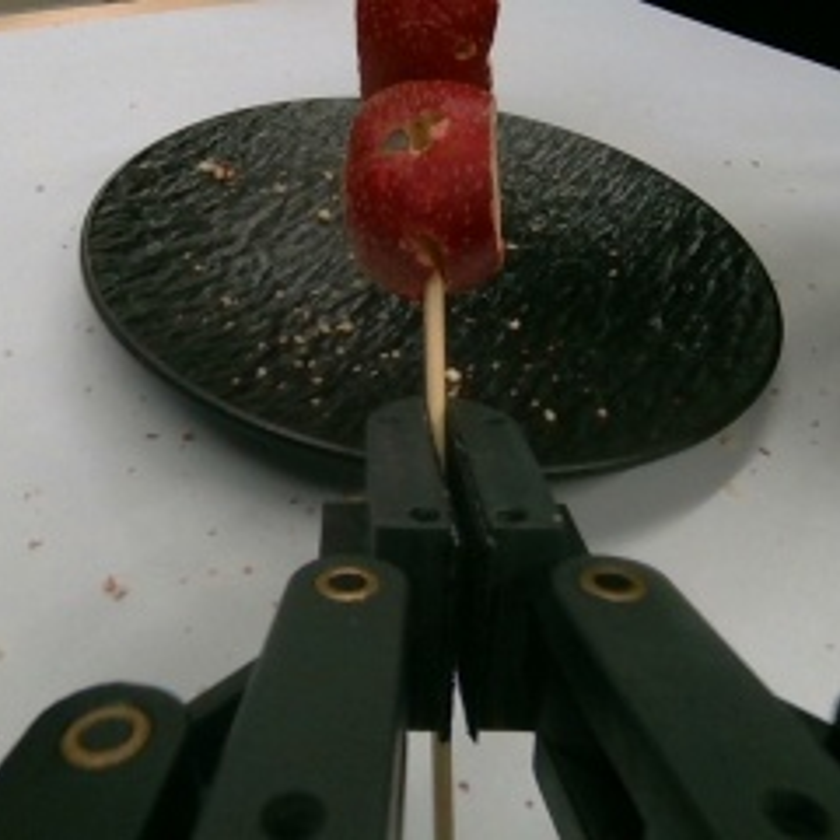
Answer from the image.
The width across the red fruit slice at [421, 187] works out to 0.021 m.
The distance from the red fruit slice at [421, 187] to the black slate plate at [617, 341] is 0.139 m.
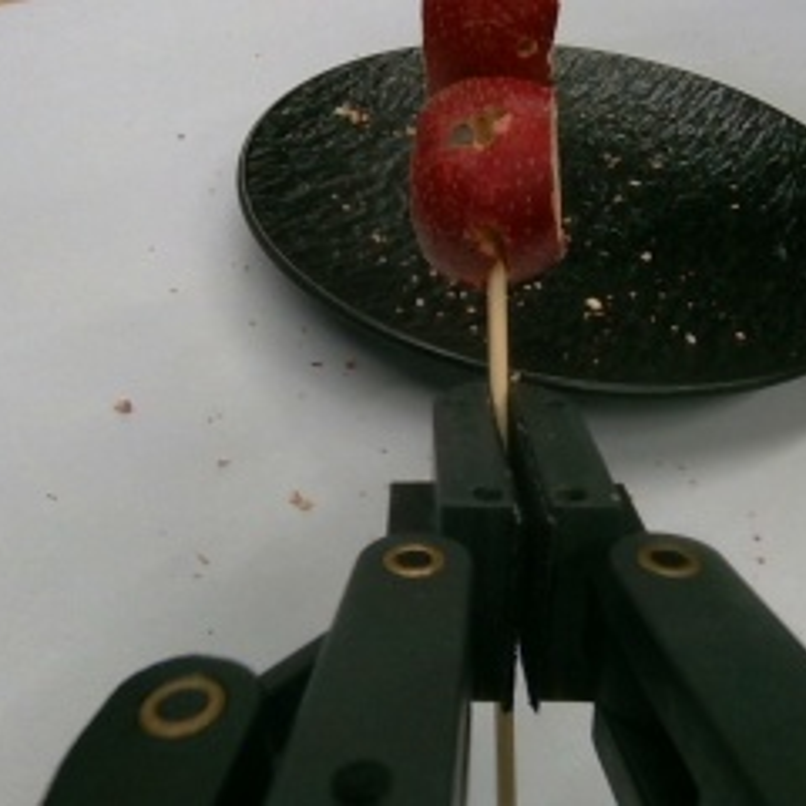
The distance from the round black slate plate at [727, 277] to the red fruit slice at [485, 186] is 0.148 m.
